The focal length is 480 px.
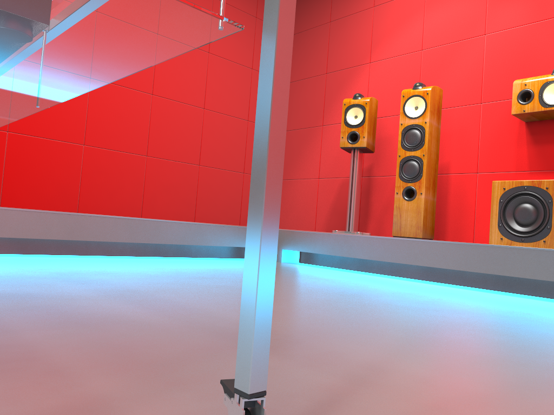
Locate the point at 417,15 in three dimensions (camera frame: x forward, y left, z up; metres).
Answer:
(3.86, -1.13, 1.54)

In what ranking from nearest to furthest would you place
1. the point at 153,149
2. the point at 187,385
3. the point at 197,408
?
the point at 197,408
the point at 187,385
the point at 153,149

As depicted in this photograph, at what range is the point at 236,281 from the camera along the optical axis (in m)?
2.13

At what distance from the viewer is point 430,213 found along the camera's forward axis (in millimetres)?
3181

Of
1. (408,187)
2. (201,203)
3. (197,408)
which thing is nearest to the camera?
(197,408)

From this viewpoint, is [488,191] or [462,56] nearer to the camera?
[488,191]

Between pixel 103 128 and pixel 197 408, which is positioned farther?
pixel 103 128

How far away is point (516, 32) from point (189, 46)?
3318 mm

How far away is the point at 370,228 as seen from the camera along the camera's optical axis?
401cm

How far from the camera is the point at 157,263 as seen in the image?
8.90 ft

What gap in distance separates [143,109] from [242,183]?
1162 millimetres

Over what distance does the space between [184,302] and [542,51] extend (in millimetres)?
2940

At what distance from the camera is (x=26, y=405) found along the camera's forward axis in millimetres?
600

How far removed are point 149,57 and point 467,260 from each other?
2.30 metres

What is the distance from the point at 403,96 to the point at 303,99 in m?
1.65

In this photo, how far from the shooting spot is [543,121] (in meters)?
3.10

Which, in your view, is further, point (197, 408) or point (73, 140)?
point (73, 140)

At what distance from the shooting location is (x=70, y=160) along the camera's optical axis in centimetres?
342

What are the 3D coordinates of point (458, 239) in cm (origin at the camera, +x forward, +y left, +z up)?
(345, -130, -23)

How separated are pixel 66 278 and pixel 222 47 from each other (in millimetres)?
3051

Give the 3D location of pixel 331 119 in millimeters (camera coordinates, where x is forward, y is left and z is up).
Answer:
(4433, -502, 812)

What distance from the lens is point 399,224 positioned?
3167 mm

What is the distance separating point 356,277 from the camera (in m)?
2.83
